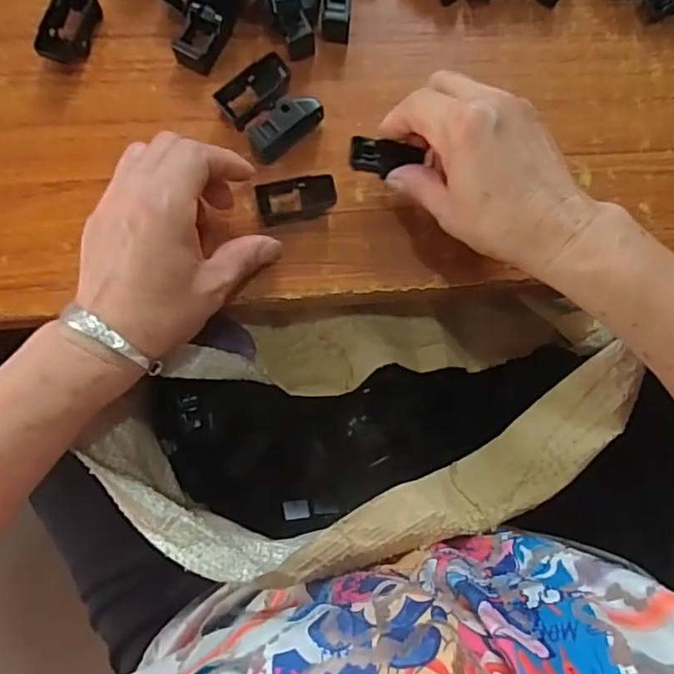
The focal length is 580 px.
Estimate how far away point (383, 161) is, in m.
0.358
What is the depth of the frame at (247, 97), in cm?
37.9
